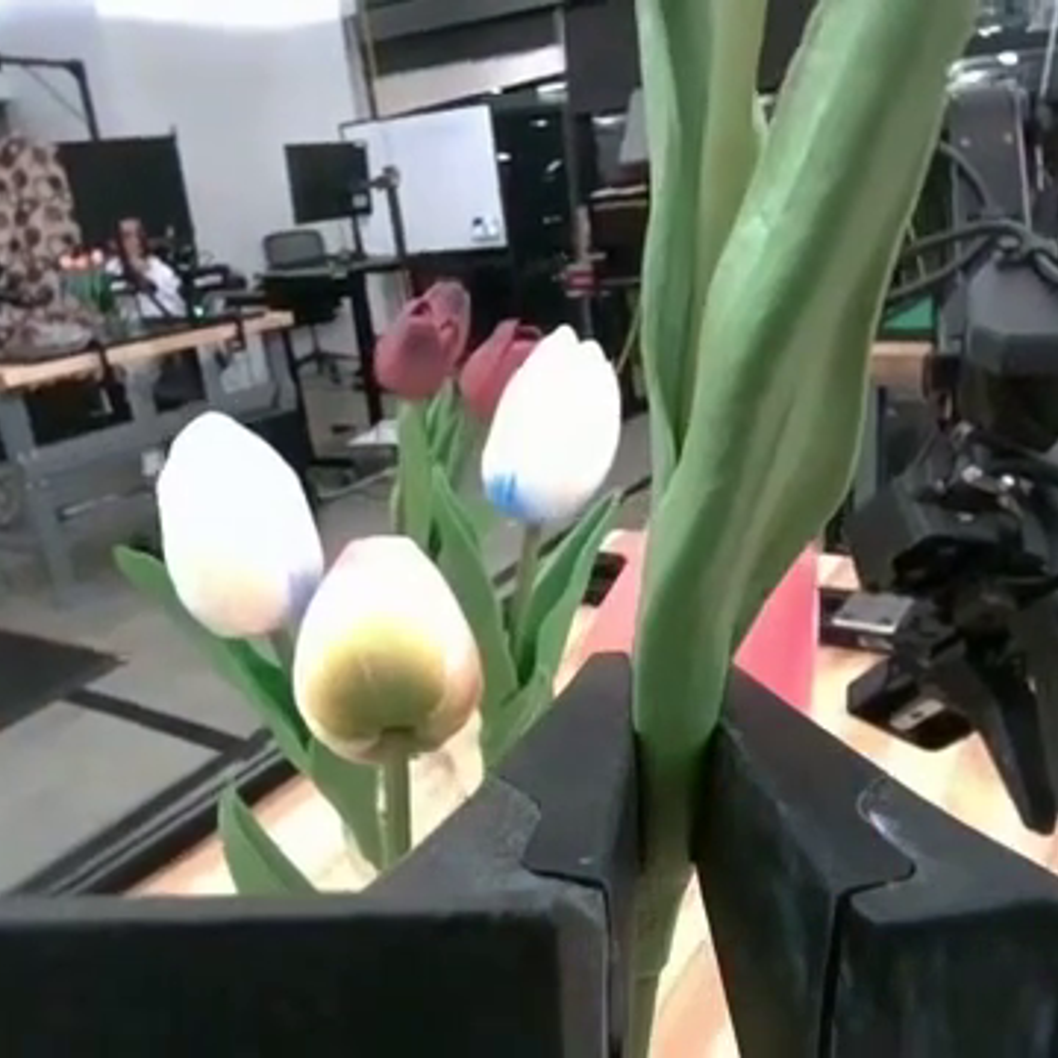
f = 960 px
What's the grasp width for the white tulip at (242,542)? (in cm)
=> 3.0cm.
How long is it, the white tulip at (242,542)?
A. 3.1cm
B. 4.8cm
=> B
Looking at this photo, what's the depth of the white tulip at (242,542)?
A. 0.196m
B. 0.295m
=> A
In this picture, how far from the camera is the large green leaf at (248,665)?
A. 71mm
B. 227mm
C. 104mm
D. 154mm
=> B
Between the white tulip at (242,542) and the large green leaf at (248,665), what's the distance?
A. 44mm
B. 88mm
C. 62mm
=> A
